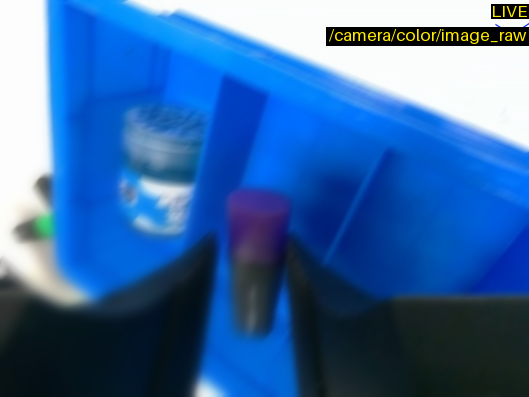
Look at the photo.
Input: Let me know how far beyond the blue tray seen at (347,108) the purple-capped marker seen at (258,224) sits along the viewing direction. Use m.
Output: 0.024 m.
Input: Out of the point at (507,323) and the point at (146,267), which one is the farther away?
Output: The point at (146,267).
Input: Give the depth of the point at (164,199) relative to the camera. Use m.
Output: 0.195 m.
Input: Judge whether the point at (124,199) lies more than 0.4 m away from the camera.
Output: No.
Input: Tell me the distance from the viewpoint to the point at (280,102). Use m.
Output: 0.201 m.
